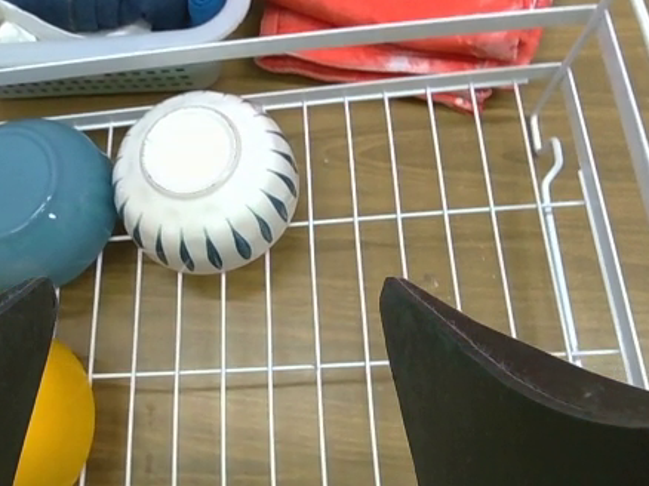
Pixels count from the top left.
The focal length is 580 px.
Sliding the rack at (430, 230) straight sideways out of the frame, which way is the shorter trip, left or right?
right

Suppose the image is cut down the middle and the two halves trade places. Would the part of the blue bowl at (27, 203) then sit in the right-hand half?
yes

